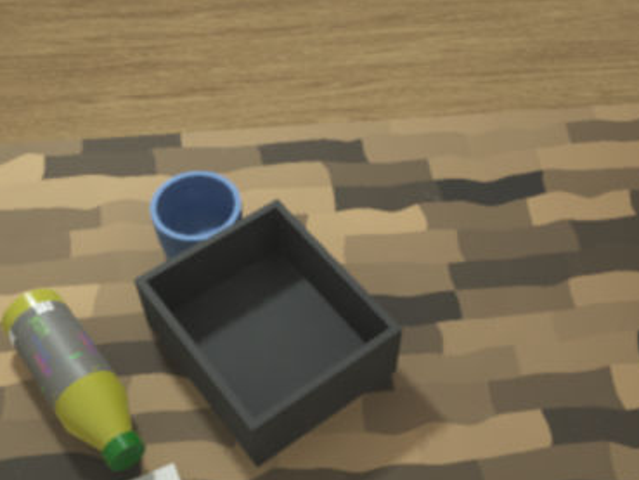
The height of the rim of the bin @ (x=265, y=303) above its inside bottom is 60 millimeters.
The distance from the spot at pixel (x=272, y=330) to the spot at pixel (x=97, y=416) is 166 millimeters.
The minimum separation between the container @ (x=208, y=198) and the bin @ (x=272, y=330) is 6 millimeters.
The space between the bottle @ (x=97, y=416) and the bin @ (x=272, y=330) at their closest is 50 millimeters.
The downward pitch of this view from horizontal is 52 degrees.
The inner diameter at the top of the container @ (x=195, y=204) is 70 millimeters.
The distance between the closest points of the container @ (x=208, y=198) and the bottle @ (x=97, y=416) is 97 millimeters.
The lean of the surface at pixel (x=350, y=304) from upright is 0 degrees.
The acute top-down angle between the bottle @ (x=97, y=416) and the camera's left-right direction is 53 degrees.
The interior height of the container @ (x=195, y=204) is 50 millimeters.
